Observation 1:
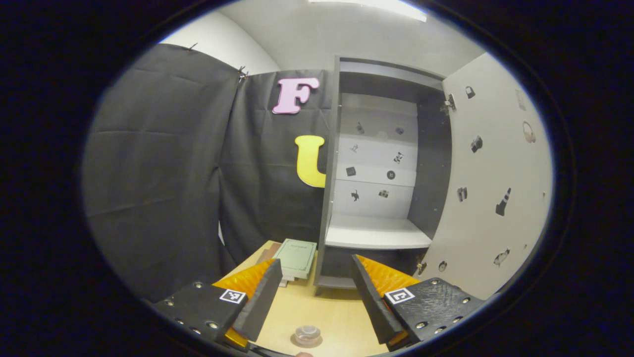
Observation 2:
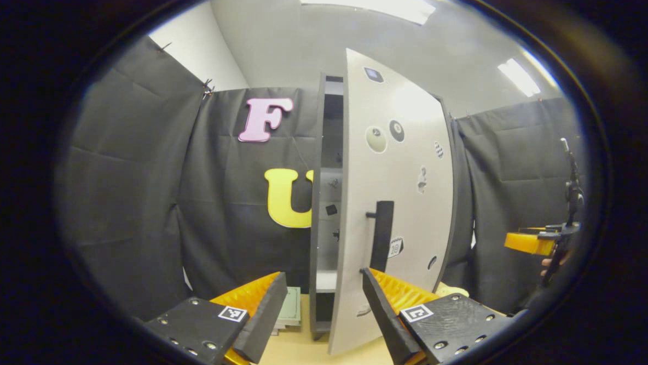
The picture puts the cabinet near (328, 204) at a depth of 69.6 cm.
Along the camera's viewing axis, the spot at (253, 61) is 176.5 cm out.
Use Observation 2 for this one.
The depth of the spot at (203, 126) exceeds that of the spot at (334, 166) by 14.4 cm.
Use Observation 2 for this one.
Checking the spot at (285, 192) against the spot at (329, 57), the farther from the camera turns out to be the spot at (329, 57).
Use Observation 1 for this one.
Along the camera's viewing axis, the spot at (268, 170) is 93.4 cm out.
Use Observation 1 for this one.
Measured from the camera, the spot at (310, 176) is 89.2 cm away.
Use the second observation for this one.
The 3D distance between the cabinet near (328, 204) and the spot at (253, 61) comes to 254.3 cm.
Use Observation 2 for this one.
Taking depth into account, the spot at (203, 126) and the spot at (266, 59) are 177.9 cm apart.
